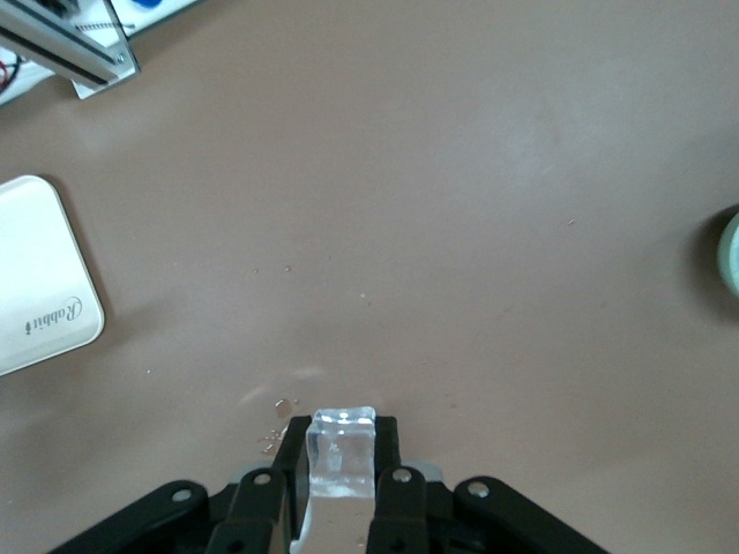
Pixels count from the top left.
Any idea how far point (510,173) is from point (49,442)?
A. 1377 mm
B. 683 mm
B.
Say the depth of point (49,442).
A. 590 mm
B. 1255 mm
A.
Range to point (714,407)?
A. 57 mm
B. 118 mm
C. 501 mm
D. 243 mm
C.
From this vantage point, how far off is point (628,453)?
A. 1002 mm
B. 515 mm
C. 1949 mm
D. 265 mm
B.
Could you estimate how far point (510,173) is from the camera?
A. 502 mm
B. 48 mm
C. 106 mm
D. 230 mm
A.
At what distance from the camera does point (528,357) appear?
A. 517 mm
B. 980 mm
A.
